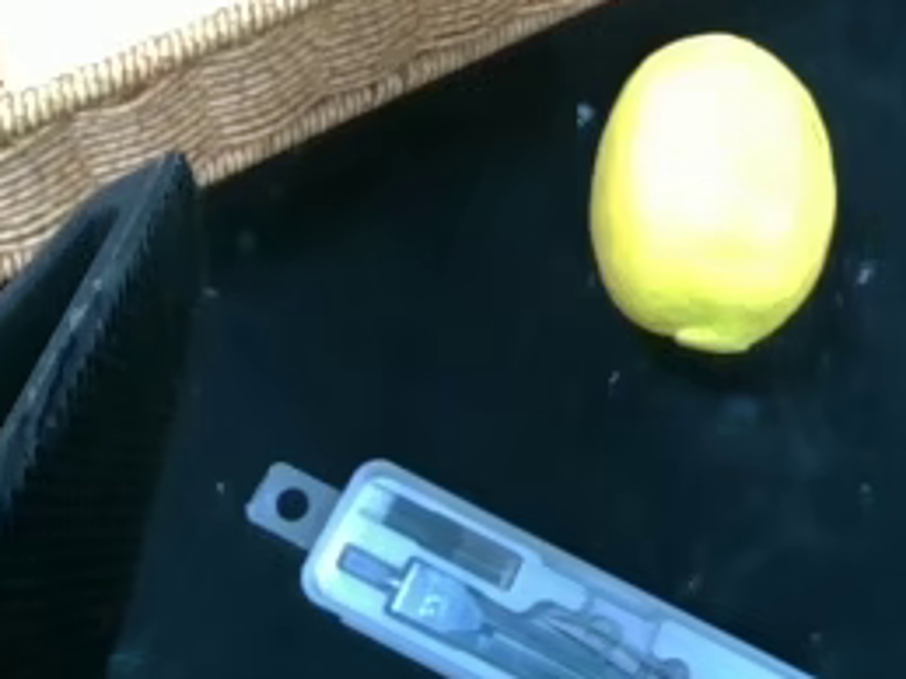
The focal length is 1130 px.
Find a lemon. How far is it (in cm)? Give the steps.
Pixel: (715, 176)
Edges: (713, 36), (713, 351)
Size in pixels = 351 - 36 = 315 px
Actual size ≈ 7.8 cm
Distance from the camera = focal length * actual size / size in pixels = 1130 * 7.8 / 315 = 28.0 cm
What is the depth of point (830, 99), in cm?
34.1
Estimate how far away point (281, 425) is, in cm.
28.5
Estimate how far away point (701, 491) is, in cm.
28.6
